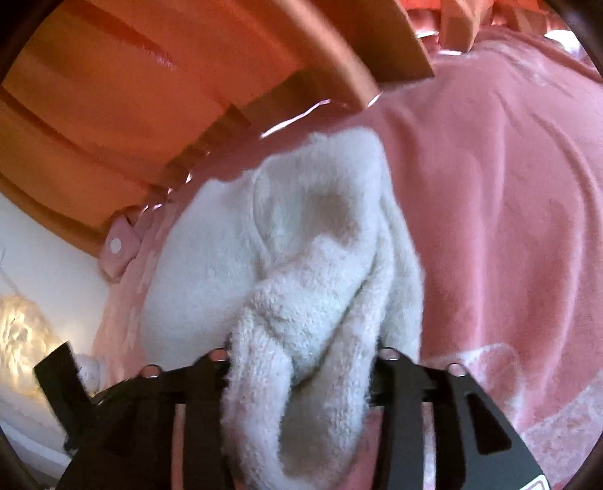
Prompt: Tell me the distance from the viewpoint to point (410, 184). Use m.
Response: 0.189 m

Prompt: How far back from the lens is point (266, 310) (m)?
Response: 0.101 m

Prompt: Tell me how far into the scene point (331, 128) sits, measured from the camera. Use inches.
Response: 11.8 in

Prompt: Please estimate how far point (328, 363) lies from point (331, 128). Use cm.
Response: 30.5 cm

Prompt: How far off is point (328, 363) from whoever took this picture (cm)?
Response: 9.2 cm

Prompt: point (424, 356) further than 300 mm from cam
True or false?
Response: false

